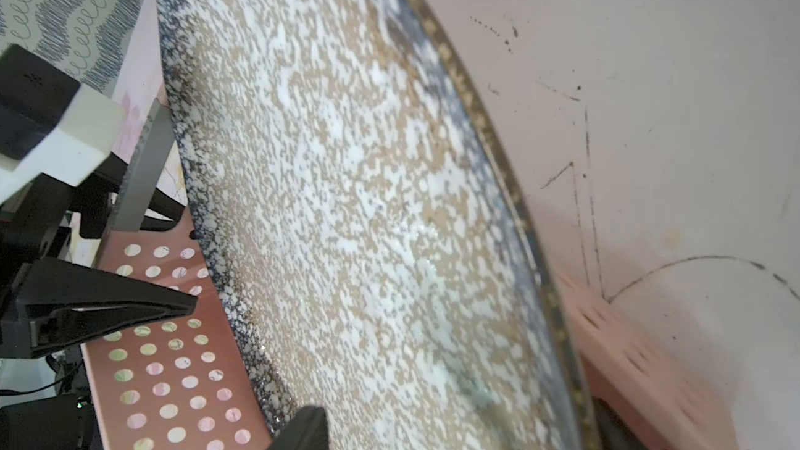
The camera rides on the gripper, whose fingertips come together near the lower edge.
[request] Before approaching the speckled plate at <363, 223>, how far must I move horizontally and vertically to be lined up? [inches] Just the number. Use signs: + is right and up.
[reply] -1.0, +0.9
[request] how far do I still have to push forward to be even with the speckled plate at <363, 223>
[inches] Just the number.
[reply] 1.9
